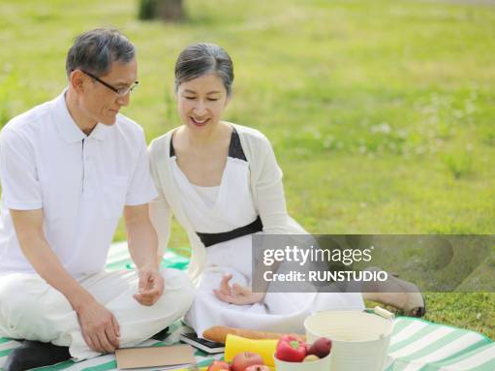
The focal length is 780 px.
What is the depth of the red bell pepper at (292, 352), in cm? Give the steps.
Edges: (275, 351), (306, 351)
Actual span ~ 13.1 cm
Span in the image = 306 - 275 = 31 px
Depth = focal length * actual span / span in the image = 780 * 13.1 / 31 = 329.6 cm
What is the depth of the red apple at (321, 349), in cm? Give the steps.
Edges: (309, 347), (331, 347)
Actual span ~ 9.5 cm
Span in the image = 331 - 309 = 22 px
Depth = focal length * actual span / span in the image = 780 * 9.5 / 22 = 336.8 cm
